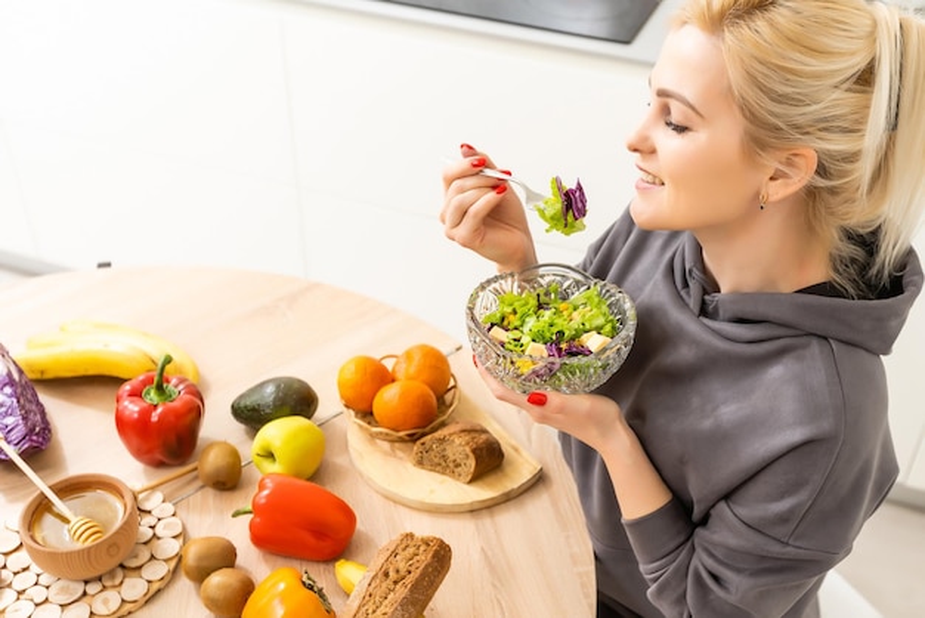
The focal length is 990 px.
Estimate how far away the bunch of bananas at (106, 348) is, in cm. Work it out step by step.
Opposite edges: (12, 355), (191, 359)
True size ≈ 28.0 cm
Apparent size = √((191 − 12)² + (359 − 355)²) = 179 px
Depth = focal length × true size ÷ apparent size = 990 × 28.0 ÷ 179 = 154.9 cm
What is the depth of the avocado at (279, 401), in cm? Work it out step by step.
Opposite edges: (231, 413), (316, 392)
True size ≈ 13.1 cm
Apparent size = √((316 − 231)² + (413 − 392)²) = 88 px
Depth = focal length × true size ÷ apparent size = 990 × 13.1 ÷ 88 = 147.4 cm
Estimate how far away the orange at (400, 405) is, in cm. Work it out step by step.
Opposite edges: (372, 405), (438, 405)
True size ≈ 9.7 cm
Apparent size = 438 − 372 = 66 px
Depth = focal length × true size ÷ apparent size = 990 × 9.7 ÷ 66 = 145.5 cm
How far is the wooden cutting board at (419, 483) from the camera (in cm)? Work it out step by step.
Opposite edges: (361, 476), (521, 447)
True size ≈ 23.4 cm
Apparent size = √((521 − 361)² + (476 − 447)²) = 163 px
Depth = focal length × true size ÷ apparent size = 990 × 23.4 ÷ 163 = 142.1 cm
